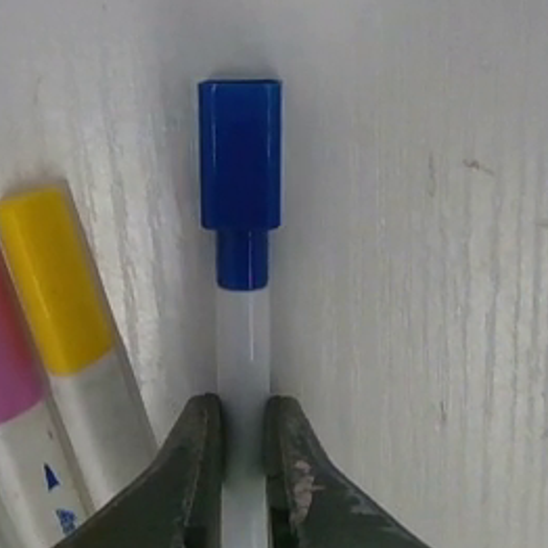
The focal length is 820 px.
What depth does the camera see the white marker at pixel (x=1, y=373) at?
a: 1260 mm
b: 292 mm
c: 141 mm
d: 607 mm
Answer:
c
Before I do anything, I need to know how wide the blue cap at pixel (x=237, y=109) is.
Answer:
12 mm.
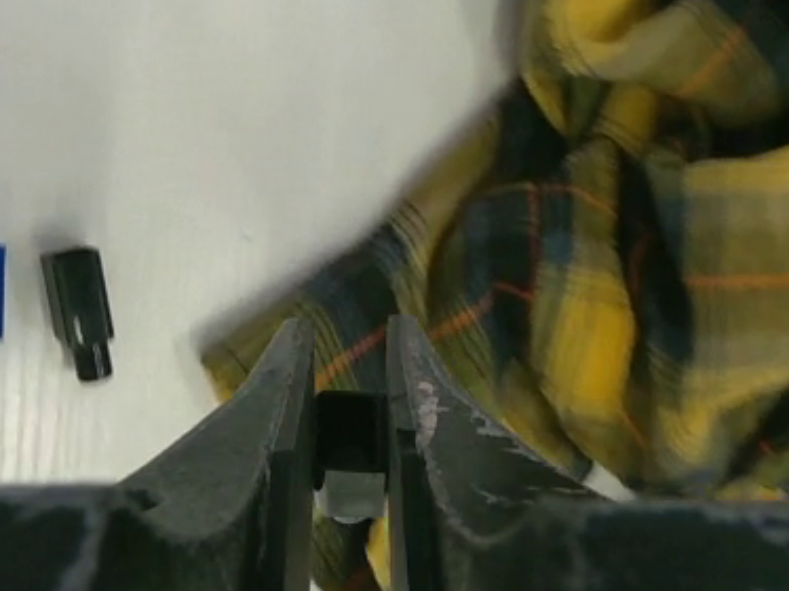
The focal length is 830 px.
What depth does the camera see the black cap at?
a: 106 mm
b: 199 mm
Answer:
b
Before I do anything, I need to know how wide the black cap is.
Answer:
13 mm.
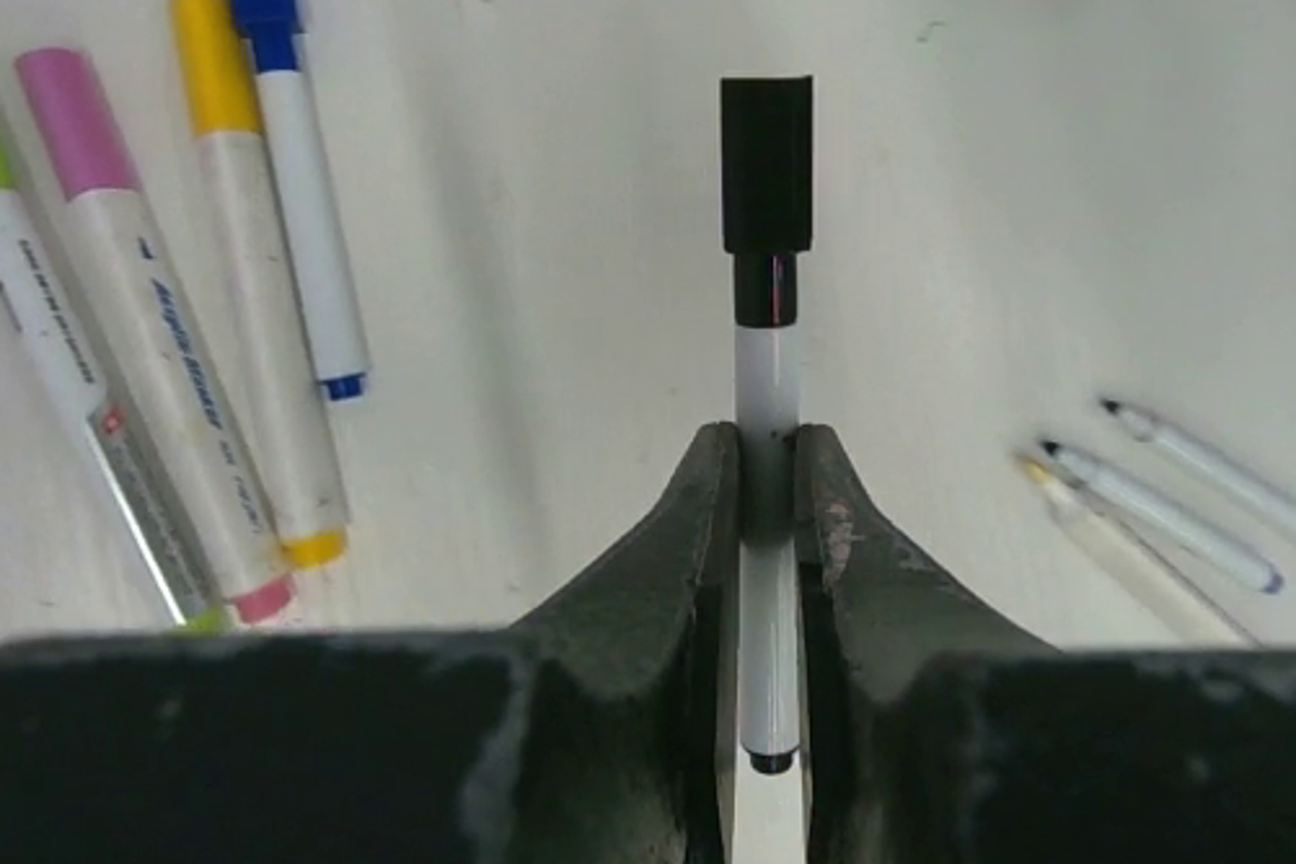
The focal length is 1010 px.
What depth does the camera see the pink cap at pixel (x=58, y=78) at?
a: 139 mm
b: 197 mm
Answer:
b
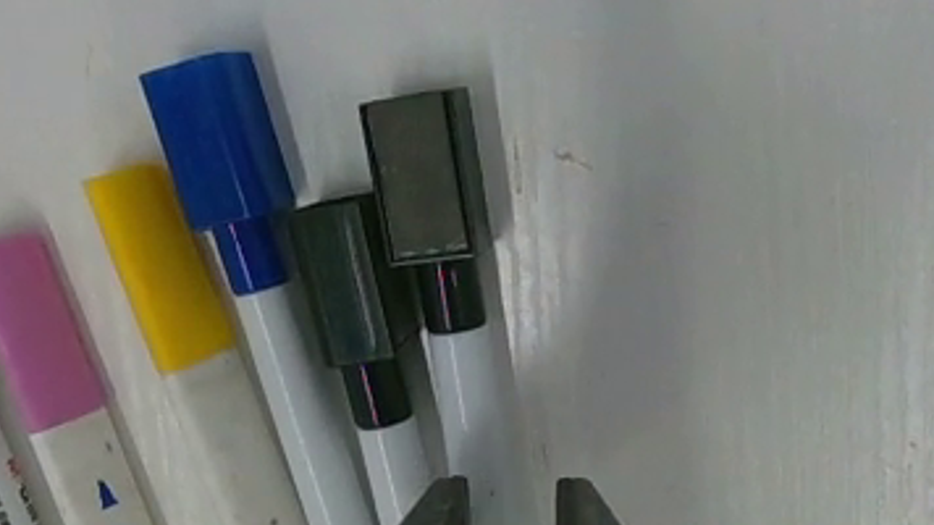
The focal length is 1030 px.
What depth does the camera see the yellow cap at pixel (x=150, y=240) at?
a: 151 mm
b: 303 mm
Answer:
a
